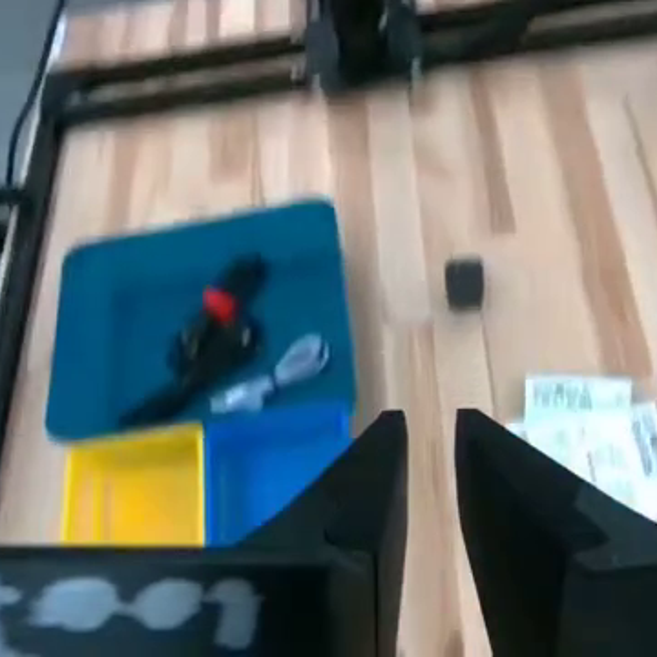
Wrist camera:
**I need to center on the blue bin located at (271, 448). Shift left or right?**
It's left for the blue bin located at (271, 448).

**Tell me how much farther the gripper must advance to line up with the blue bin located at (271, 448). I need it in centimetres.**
34.0 cm forward.

